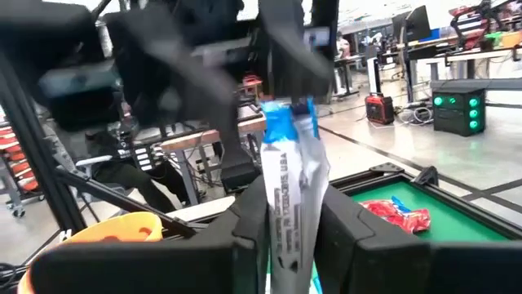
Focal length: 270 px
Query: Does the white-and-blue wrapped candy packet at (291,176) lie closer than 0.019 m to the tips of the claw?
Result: no
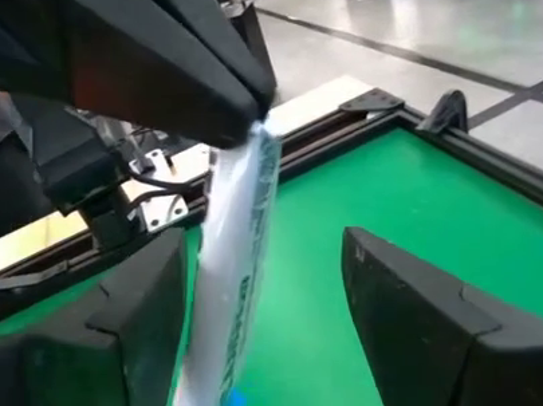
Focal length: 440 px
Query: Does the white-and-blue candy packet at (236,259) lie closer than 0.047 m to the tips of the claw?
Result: yes
